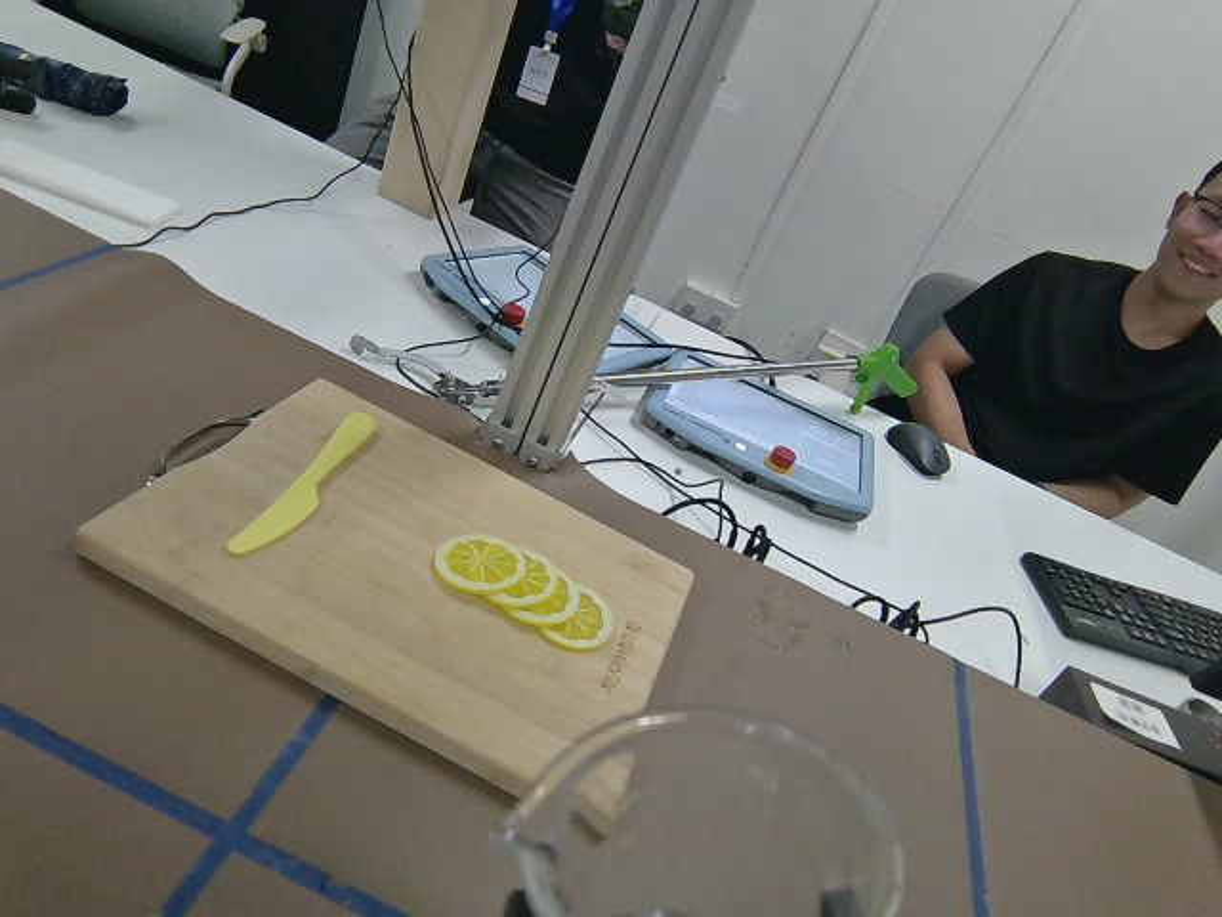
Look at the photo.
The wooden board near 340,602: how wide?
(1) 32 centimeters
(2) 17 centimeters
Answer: (1)
